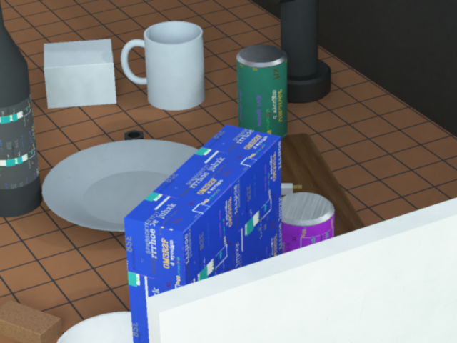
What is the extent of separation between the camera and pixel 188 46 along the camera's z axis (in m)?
1.89

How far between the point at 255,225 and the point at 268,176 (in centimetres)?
4.7

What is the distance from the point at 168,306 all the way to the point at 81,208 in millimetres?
777

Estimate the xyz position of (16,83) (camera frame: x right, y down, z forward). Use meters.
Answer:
(-0.249, -0.103, 1.611)

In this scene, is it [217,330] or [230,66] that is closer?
[217,330]

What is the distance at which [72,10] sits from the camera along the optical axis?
2.25m

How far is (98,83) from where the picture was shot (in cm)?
193.3

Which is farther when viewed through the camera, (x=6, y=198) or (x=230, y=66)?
(x=230, y=66)

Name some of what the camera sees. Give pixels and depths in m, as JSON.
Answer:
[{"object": "plate", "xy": [111, 180], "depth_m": 1.752}, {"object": "mug", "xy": [171, 65], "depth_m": 1.894}]

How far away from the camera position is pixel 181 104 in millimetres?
1925

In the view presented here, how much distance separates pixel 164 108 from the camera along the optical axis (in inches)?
76.00

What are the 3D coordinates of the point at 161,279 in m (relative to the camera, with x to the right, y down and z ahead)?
(-0.057, 0.091, 1.163)

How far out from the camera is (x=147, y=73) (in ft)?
6.33

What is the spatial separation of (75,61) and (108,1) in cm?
38.2

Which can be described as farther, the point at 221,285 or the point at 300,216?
the point at 300,216

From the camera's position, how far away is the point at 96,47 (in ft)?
6.45

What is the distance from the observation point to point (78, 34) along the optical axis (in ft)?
7.11

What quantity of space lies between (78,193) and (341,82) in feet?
1.55
